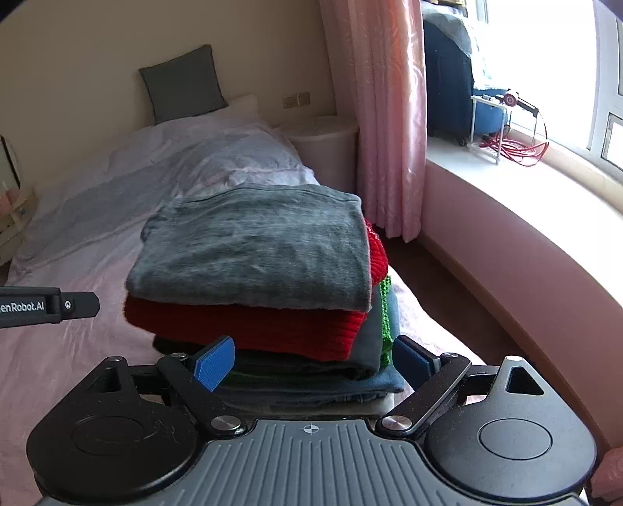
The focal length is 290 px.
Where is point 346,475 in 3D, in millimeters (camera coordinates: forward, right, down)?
(44, 6, 37)

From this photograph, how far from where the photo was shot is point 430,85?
1.100 m

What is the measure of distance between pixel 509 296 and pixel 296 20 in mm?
1707

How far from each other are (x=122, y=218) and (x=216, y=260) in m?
0.900

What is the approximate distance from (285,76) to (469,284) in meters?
1.450

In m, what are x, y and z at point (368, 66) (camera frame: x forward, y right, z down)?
(0.983, 0.235, -0.847)

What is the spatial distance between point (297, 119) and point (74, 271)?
56.22 inches

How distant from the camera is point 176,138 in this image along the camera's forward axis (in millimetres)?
1075

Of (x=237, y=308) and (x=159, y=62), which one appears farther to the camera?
(x=159, y=62)

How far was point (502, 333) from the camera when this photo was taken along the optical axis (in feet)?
3.281

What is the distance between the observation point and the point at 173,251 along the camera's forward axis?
29.6 centimetres

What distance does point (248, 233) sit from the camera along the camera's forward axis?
0.286m

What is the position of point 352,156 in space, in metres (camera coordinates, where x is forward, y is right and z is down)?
(1.462, 0.216, -0.609)

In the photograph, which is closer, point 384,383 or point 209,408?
point 209,408

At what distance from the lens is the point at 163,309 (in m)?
0.267

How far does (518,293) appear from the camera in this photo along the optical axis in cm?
86.7

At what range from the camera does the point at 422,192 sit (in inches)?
47.78

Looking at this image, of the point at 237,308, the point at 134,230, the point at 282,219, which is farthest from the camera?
the point at 134,230

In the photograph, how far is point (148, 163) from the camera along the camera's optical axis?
102.3 centimetres

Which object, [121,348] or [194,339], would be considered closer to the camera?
[194,339]

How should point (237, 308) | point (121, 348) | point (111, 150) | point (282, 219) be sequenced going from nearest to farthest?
point (237, 308) → point (282, 219) → point (121, 348) → point (111, 150)

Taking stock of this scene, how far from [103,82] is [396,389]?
1833 mm
